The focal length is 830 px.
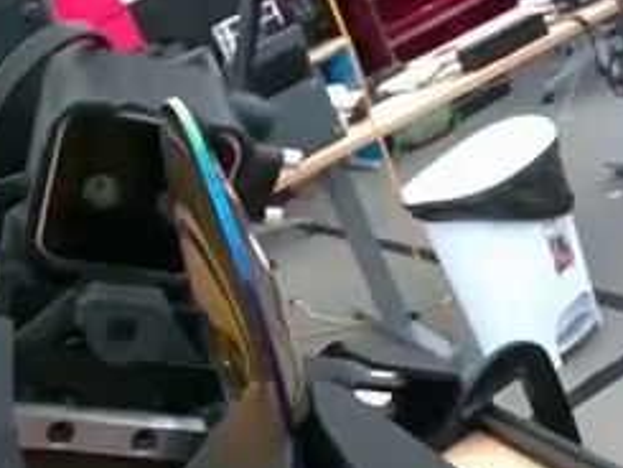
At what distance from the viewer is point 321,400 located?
98mm

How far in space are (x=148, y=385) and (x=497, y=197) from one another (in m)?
2.032

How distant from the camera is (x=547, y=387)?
739 mm

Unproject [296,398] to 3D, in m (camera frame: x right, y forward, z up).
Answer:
(-0.002, 0.097, -0.019)

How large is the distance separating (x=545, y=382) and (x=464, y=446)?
97 mm

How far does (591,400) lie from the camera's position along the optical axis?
2.193 meters

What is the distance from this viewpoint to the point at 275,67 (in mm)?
2348

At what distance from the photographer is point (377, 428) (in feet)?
0.296

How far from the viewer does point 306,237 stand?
4.207m

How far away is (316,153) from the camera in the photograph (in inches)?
92.95

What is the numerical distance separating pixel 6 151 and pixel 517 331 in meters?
2.206

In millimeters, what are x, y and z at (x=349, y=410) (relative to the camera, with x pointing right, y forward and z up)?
(4, 95, -20)

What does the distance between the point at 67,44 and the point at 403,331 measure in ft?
8.647

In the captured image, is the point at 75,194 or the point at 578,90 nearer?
the point at 75,194

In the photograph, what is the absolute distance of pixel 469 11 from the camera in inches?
193.80

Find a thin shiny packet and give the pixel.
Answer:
[222,258]

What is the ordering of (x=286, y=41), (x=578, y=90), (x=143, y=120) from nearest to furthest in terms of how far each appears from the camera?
1. (x=143, y=120)
2. (x=286, y=41)
3. (x=578, y=90)

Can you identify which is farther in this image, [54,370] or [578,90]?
[578,90]
